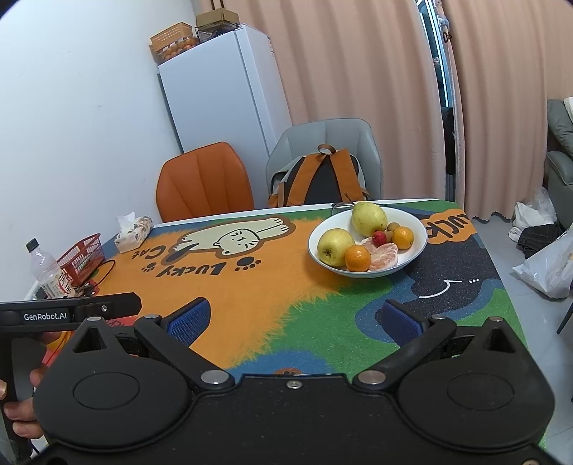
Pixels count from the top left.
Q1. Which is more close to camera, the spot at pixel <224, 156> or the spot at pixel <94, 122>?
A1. the spot at pixel <94, 122>

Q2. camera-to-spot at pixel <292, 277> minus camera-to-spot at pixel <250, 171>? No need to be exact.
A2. -86 centimetres

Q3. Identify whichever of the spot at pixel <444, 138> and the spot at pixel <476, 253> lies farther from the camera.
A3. the spot at pixel <444, 138>

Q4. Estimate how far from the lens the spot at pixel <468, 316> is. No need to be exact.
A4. 29 centimetres

